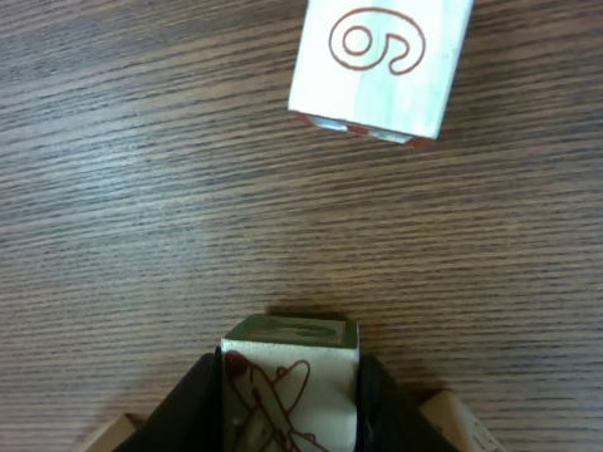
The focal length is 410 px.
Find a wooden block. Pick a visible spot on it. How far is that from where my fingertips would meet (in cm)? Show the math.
Where the fingertips would meet: pixel (289, 374), depth: about 9.5 cm
Wooden block: pixel (289, 355), depth: about 8.6 cm
Ahead = object depth - fingertip depth = 8.6 - 9.5 = -0.9 cm
Right of the fingertips: about 0.0 cm
Down from the fingertips: about -0.7 cm
Straight-line distance = sqrt(ahead^2 + right^2 + down^2) = sqrt((-0.9)^2 + 0.0^2 + (-0.7)^2) = 1.1 cm
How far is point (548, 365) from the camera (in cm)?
10.7
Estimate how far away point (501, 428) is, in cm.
11.1
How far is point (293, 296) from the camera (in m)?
0.117
